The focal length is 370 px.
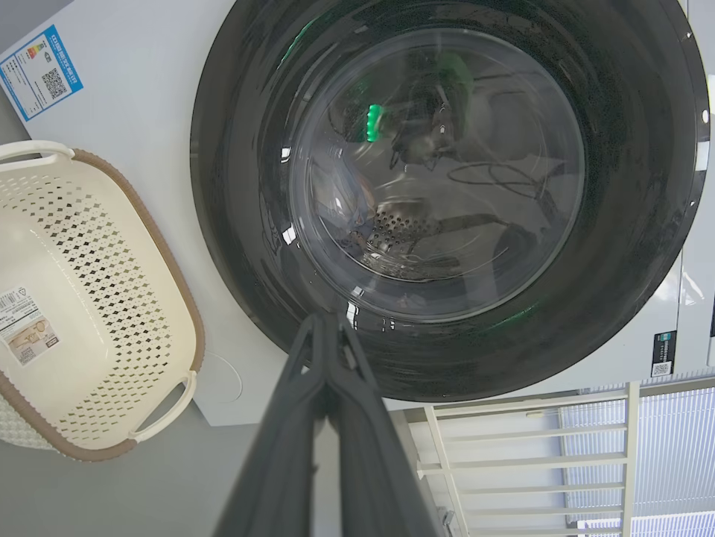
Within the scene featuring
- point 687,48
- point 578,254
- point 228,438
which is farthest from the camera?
point 228,438

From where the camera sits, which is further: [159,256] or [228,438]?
[228,438]

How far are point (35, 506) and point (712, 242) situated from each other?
0.740 m

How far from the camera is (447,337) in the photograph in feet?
1.315

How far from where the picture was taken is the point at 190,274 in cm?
45.2

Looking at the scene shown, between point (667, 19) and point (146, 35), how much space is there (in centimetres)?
43.8

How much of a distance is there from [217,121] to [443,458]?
162.2 cm

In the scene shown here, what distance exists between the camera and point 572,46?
283 millimetres

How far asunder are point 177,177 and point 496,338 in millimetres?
391

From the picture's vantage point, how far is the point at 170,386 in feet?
1.330

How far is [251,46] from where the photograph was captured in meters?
0.298

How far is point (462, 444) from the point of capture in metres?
1.527

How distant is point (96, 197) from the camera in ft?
1.285

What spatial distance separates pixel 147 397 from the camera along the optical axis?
1.305 ft

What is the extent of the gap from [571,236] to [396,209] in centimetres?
17.0

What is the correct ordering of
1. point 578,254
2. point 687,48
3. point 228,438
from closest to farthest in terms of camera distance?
point 687,48 < point 578,254 < point 228,438

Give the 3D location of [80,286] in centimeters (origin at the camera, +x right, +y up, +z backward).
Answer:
(-36.0, -2.3, -44.2)

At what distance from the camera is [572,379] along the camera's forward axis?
44.0 centimetres

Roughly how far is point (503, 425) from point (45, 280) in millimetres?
1538

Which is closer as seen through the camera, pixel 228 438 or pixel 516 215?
pixel 516 215

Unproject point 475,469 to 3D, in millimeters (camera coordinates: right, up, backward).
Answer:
(488, -835, -1534)

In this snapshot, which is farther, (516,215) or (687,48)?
(516,215)

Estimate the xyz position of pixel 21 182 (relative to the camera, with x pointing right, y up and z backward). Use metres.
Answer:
(-0.338, 0.086, -0.329)
